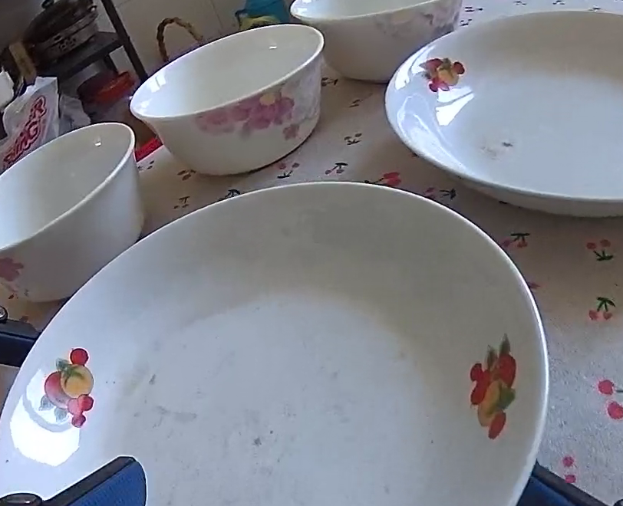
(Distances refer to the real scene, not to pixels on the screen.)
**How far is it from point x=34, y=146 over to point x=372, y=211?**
Approx. 114.3cm.

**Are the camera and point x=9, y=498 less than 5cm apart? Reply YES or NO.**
NO.

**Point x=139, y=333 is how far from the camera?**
Approx. 22.3cm.

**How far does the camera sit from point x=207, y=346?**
Approx. 21.4cm.

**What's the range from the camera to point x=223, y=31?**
Approx. 182.4cm.

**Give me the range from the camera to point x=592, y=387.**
Approx. 16.0cm.

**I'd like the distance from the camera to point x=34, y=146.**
Approx. 113.8cm.

